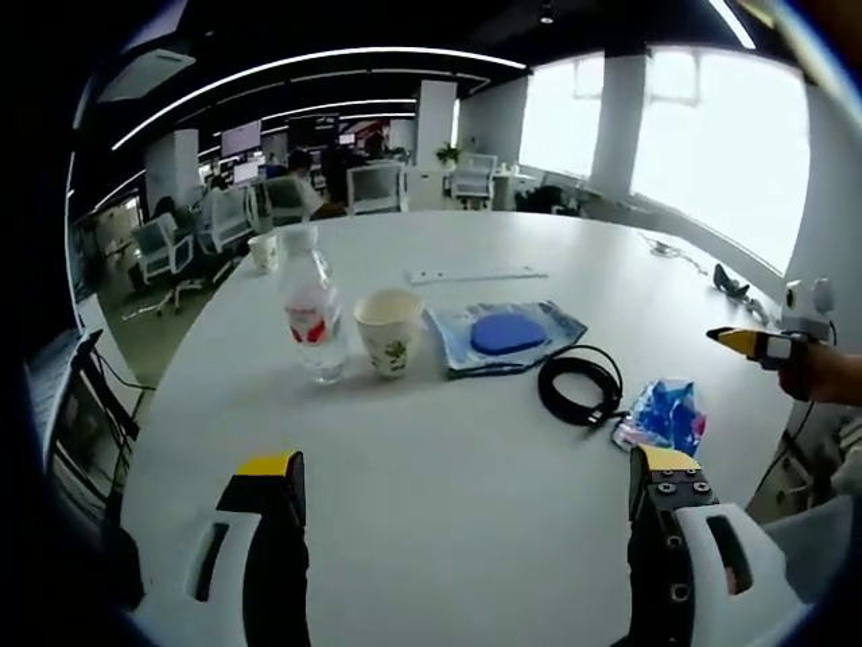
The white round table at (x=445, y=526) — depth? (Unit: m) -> 0.190 m
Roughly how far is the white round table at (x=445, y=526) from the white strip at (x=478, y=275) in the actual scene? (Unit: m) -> 0.460 m
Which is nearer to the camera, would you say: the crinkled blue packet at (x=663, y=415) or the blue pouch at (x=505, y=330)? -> The crinkled blue packet
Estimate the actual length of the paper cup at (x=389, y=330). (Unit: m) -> 0.090 m
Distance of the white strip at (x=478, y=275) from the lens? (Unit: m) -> 0.561 m
